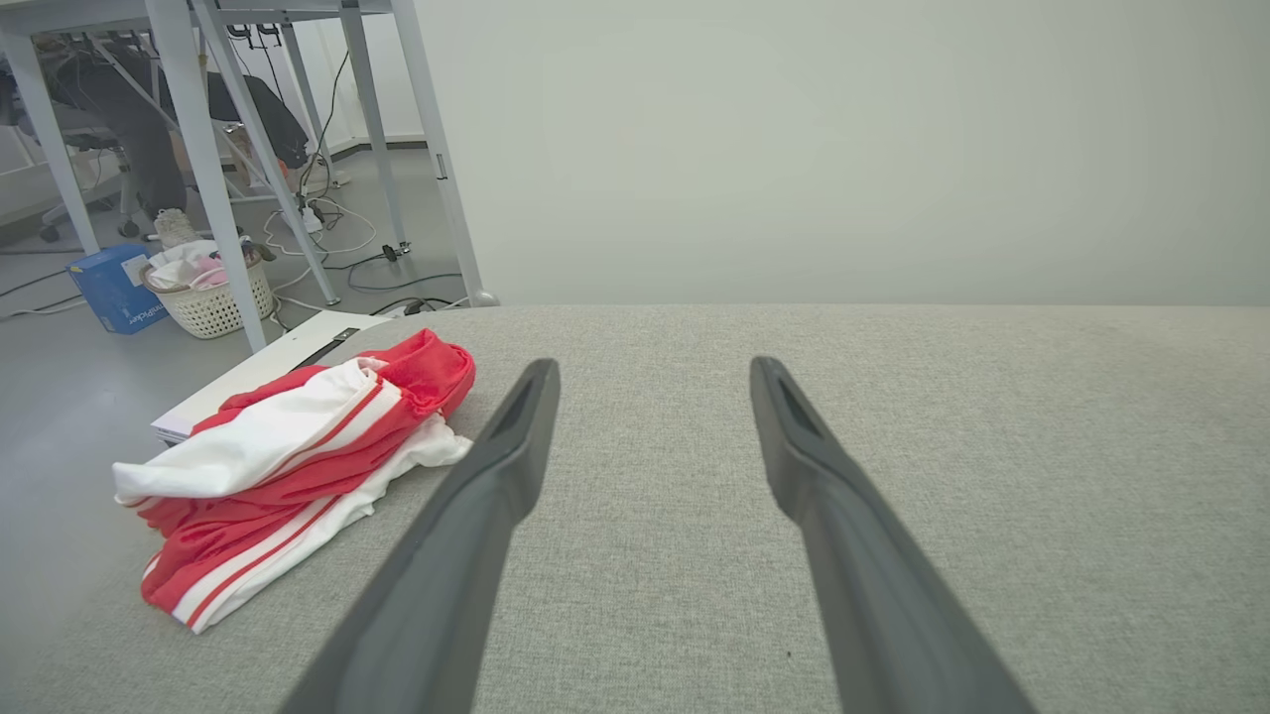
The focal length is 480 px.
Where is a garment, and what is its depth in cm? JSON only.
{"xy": [289, 466], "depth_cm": 24.5}
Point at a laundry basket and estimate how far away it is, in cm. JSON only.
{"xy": [209, 298], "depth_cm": 110.3}
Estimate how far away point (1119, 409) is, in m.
0.308
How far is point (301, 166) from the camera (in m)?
2.105
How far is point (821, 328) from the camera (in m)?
0.417
